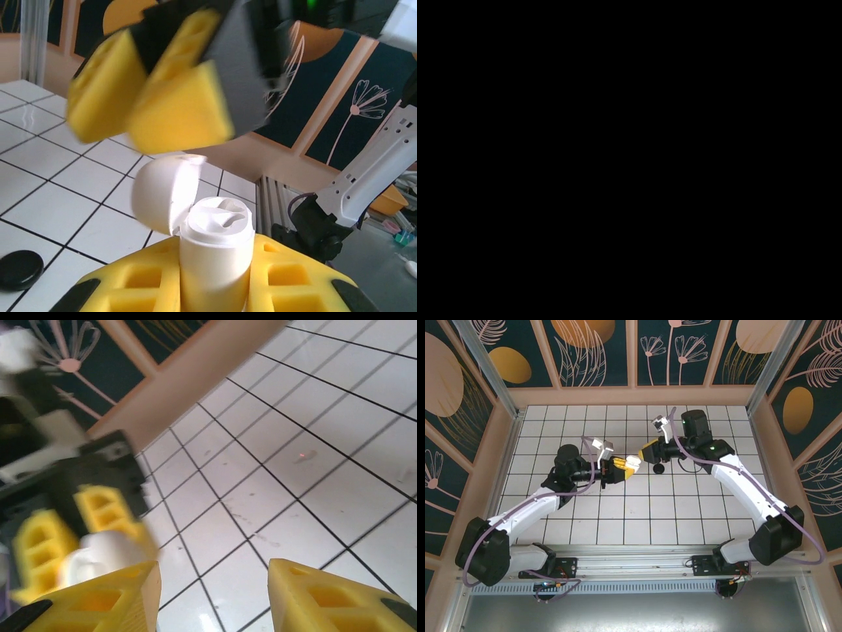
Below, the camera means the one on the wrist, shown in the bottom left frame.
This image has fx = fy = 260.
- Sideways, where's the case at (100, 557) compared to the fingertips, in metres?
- The left/right gap between the gripper fingers and the case at (100, 557) measures 0.045 meters to the left.
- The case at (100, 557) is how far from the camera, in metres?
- In this image, the depth of the case at (100, 557) is roughly 0.103 meters.
